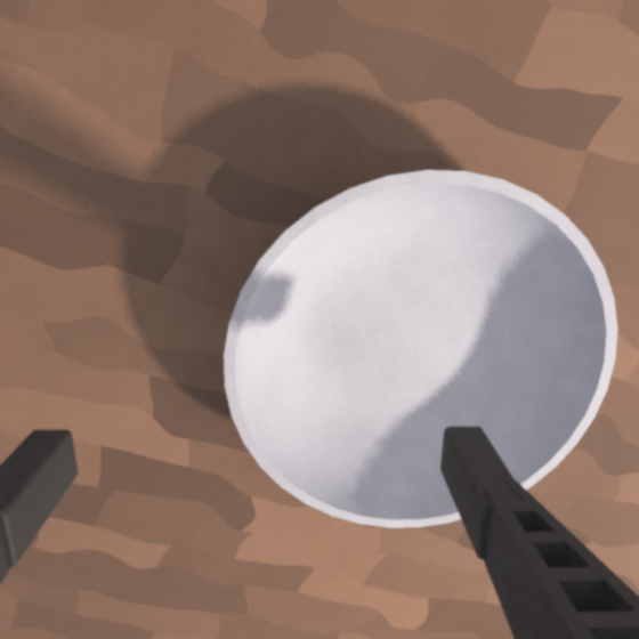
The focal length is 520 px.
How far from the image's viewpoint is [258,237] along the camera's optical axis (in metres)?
0.156

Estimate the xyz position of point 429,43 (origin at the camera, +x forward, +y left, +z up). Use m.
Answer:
(0.139, -0.029, 0.073)

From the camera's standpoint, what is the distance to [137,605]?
20.7 centimetres

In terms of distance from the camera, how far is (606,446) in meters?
0.190

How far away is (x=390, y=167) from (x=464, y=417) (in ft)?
0.279

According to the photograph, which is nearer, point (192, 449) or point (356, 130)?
point (356, 130)

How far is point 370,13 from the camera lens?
136mm

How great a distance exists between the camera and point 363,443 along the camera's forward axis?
0.174 meters

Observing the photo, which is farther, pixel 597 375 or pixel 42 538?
pixel 42 538

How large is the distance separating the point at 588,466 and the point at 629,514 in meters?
0.031

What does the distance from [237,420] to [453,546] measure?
0.112 meters

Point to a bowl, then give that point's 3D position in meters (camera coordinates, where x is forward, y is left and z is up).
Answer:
[418, 342], at (0.167, -0.031, -0.007)

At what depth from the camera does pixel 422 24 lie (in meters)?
0.137

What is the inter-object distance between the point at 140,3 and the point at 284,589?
204 mm

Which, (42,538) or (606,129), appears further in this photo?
(42,538)

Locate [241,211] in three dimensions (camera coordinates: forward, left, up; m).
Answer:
(0.153, 0.023, 0.032)

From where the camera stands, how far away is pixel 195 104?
142 millimetres

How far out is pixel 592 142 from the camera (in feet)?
0.494
